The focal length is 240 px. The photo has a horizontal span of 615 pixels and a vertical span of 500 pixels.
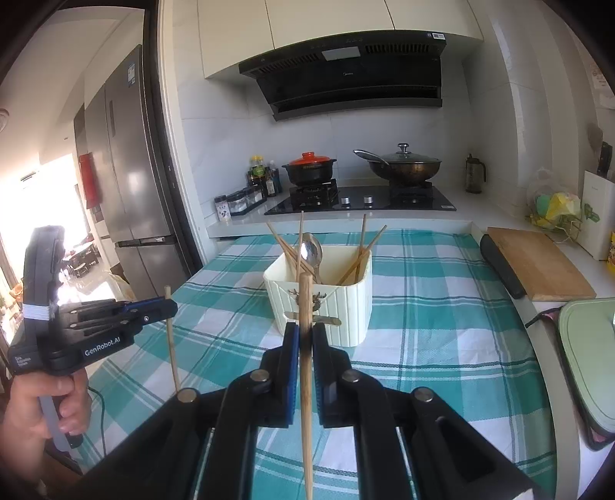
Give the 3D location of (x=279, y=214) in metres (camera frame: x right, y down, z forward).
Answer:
(-0.095, -0.203, 0.918)

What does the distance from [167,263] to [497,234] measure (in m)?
1.378

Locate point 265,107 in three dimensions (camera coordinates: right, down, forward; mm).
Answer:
(-224, -928, 1145)

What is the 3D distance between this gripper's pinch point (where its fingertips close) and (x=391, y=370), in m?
0.254

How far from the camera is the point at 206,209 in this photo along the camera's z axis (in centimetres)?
95.0

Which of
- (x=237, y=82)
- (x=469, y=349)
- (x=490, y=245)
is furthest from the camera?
(x=237, y=82)

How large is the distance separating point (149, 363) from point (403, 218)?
791 millimetres

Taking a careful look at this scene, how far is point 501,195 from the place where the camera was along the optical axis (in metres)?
0.678

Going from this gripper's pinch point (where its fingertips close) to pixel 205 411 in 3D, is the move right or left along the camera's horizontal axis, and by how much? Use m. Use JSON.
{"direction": "left", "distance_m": 0.032}

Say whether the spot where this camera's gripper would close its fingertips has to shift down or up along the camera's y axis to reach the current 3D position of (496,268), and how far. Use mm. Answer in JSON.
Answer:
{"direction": "up", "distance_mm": 32}

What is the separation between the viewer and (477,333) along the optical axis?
0.318 m

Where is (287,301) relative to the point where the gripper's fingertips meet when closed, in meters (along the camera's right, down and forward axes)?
(-0.027, 0.018, 0.236)

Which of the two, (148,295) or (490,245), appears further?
(148,295)

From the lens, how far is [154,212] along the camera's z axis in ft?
3.143

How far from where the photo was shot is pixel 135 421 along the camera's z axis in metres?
0.256

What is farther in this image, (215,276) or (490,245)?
(215,276)

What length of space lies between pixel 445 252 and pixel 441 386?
1.386ft

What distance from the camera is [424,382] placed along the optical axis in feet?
0.912

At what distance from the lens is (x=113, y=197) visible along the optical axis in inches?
41.05

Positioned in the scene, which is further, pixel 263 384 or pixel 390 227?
pixel 390 227

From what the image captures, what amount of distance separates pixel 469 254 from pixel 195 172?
103.8cm

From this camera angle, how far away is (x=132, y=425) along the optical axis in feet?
0.812

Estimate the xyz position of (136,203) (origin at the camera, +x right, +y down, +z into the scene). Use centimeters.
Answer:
(-87.5, -32.7, 98.0)

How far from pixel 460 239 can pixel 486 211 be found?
216 millimetres

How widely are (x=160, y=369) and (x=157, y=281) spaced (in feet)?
3.524

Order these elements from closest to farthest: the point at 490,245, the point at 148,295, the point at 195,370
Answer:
the point at 195,370
the point at 490,245
the point at 148,295

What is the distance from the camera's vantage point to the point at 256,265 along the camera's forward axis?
687mm
